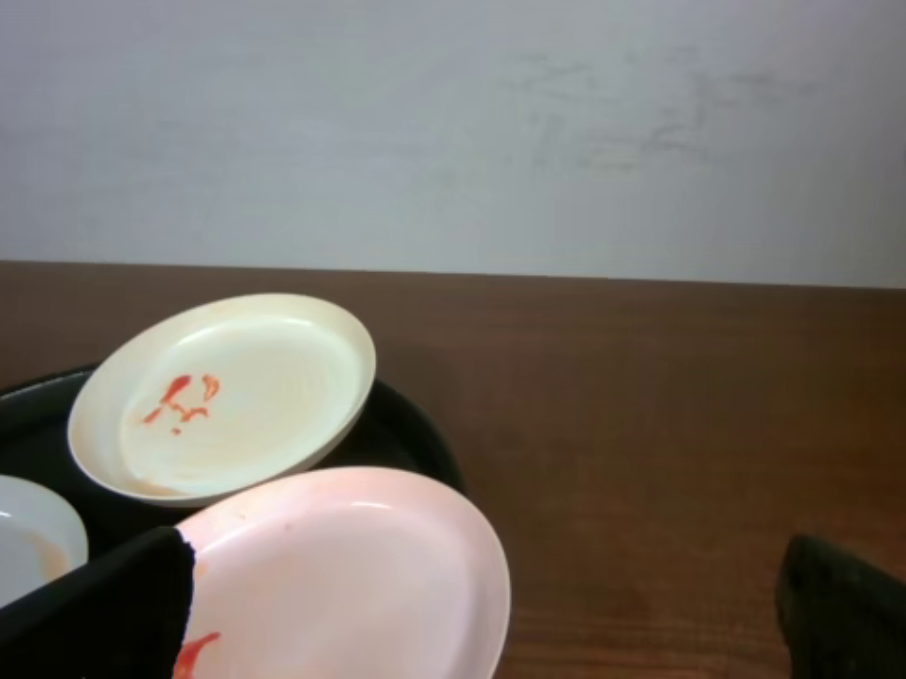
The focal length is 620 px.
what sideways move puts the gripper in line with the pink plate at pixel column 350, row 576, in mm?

62 mm left to line up with the pink plate at pixel column 350, row 576.

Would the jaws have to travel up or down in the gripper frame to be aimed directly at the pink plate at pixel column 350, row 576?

In the gripper's own frame, the vertical direction toward the pink plate at pixel column 350, row 576 is down.

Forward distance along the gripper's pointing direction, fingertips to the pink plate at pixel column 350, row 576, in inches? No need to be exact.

6 in in the pointing direction.

